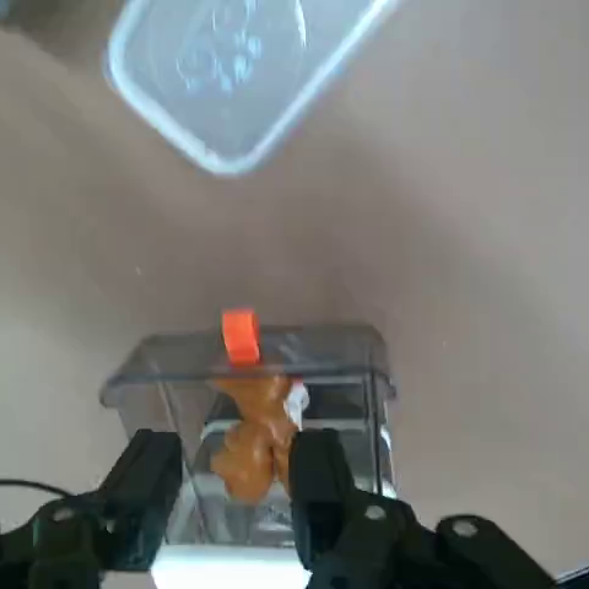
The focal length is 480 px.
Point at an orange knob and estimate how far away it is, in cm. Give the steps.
Pixel: (239, 338)
Opposite edges: (238, 308), (241, 365)
Size in the image = sqrt((241 - 238)^2 + (365 - 308)^2) = 57 px
True size: about 2.7 cm
Distance from the camera = focal length * true size / size in the image = 480 * 2.7 / 57 = 22.7 cm
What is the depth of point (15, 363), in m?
0.407
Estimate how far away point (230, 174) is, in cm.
30.4
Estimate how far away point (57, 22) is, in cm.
28.0
